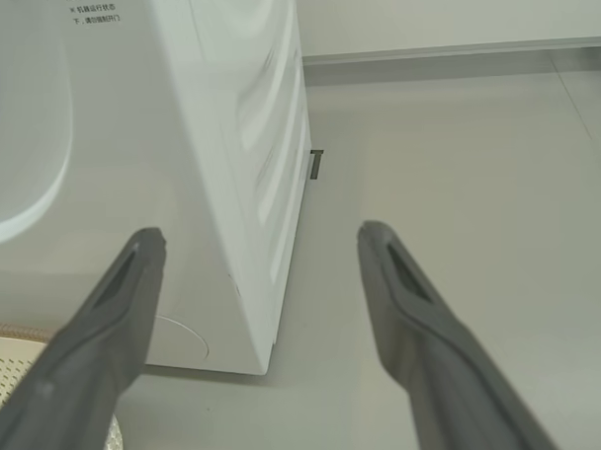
For this image, determine the depth of the point at <583, 386>. [centimetres]
Answer:
about 52.8 cm
Which one is closer to the lens, the point at <280, 76> or the point at <147, 122>, in this image?
Answer:
the point at <147, 122>
what's the real distance the point at <583, 386> to the point at <192, 127>
[centimetres]
Answer:
about 47.4 cm
what depth is the point at <425, 231> at
[centimetres]
Answer:
about 68.5 cm
